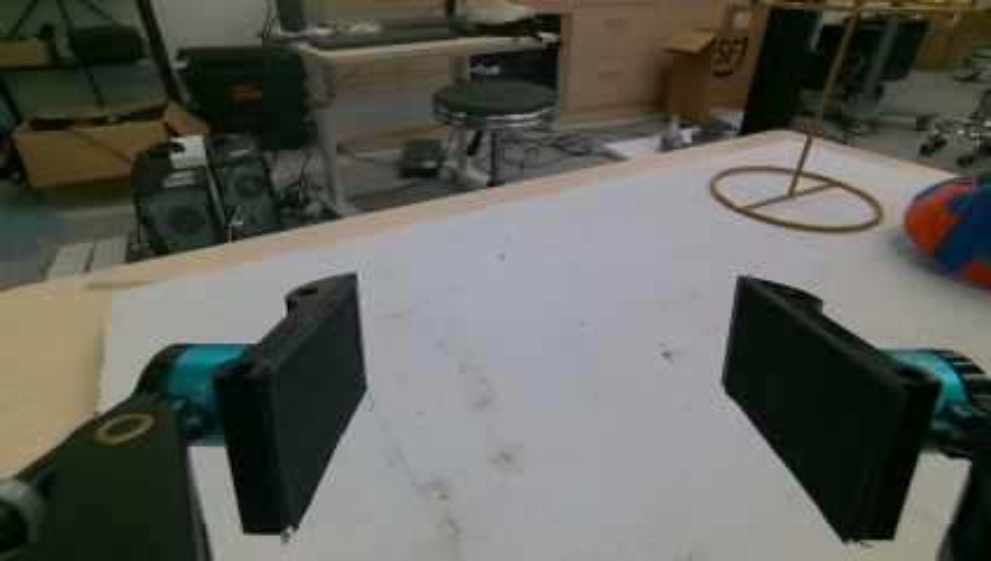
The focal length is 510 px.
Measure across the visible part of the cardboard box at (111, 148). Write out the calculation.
Actual size: about 38.7 cm
Edges: (109, 109), (114, 196)
Size in pixels = sqrt((114 - 109)^2 + (196 - 109)^2) = 87 px
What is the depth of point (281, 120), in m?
2.551
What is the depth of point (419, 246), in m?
0.432
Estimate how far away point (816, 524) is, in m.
0.219
